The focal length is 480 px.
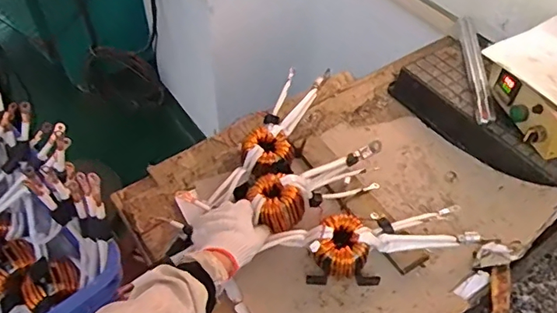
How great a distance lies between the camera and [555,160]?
770mm

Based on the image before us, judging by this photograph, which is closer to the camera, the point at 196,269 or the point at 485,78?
the point at 196,269

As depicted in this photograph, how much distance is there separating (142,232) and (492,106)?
24.70 inches

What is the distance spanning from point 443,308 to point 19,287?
584mm

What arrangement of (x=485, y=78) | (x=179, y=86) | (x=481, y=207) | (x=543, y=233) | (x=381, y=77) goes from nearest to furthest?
(x=543, y=233) → (x=481, y=207) → (x=485, y=78) → (x=381, y=77) → (x=179, y=86)

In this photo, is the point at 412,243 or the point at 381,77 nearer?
the point at 412,243

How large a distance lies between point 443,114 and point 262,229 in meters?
0.434

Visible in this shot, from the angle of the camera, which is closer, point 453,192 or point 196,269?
point 196,269

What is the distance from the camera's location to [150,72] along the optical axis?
1970 millimetres

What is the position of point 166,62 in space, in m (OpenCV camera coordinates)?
(-0.386, -0.322, 1.647)

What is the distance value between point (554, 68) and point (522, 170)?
171 millimetres

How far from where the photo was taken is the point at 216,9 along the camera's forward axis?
131.9 centimetres

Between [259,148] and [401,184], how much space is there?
252mm

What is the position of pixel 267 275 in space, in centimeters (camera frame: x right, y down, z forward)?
(-1.6, 17.6, 71.2)

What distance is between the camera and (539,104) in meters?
0.752

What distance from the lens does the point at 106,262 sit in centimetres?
57.7

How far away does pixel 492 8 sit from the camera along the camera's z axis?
0.983 meters

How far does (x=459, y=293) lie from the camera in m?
0.661

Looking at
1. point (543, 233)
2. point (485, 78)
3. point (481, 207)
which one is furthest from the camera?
point (485, 78)

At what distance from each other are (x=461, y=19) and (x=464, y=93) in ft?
0.757

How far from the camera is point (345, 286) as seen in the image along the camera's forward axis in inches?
27.40

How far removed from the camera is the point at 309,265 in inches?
28.36

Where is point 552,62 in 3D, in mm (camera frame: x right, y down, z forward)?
(447, -153, 781)
